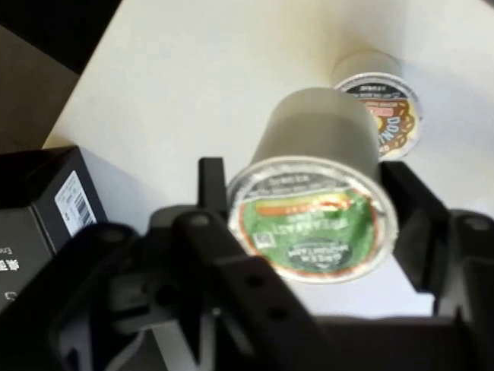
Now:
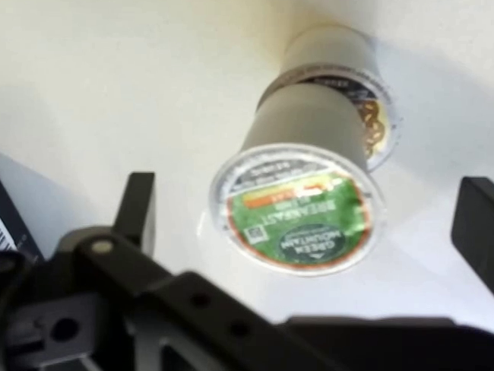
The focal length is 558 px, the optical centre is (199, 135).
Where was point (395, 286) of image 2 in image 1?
hidden
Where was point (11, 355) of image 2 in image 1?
on the gripper
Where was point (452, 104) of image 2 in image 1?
[462, 111]
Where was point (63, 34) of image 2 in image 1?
[160, 57]
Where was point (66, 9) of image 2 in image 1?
[165, 37]
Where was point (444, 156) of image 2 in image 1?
[455, 153]
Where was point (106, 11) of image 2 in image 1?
[196, 39]
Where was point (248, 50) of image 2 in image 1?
[305, 69]
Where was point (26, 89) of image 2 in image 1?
[124, 100]
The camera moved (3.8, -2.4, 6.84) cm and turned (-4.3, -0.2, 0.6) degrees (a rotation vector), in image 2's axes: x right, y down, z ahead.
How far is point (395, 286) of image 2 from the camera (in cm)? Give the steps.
Match in image 1: hidden, so can't triangulate
Estimated depth ≈ 29.7 cm
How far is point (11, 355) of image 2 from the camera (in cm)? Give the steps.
Match in image 1: it moves with the camera, so can't triangulate
Estimated depth ≈ 9.1 cm
